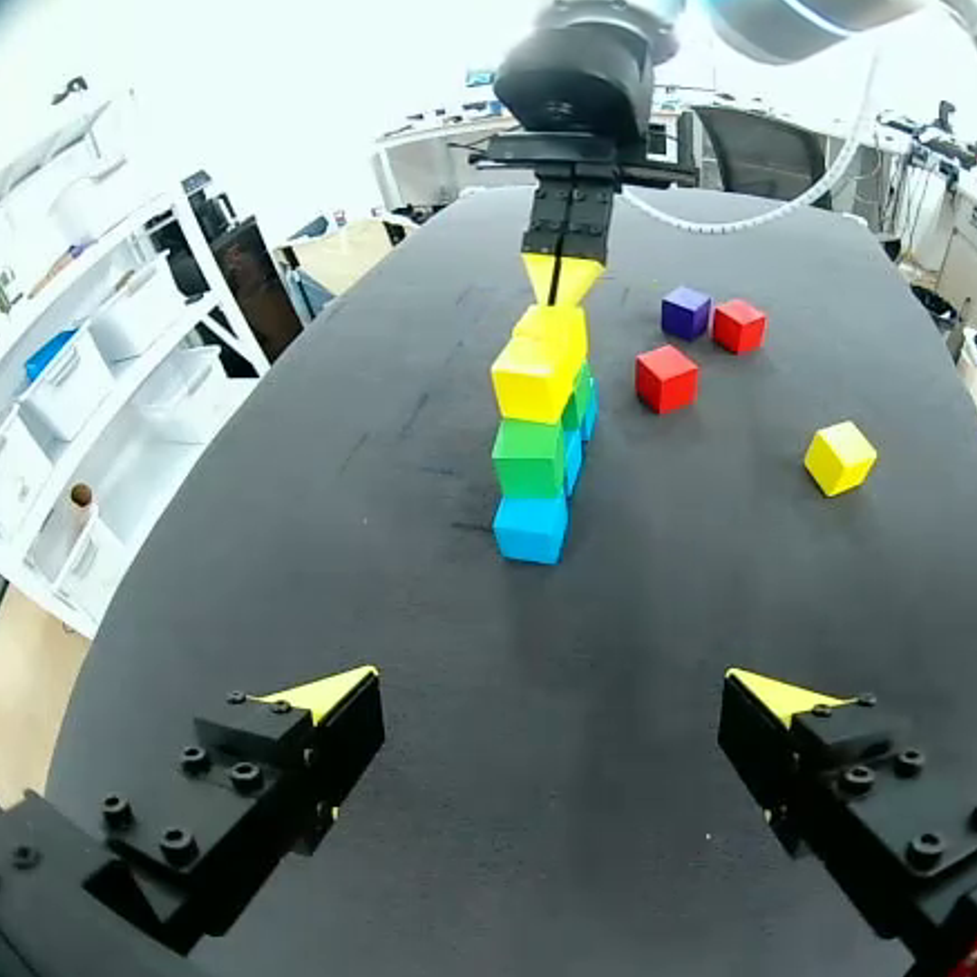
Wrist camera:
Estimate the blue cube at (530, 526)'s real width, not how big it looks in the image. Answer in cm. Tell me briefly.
I'd say 3.4 centimeters.
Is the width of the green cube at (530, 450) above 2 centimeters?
Yes.
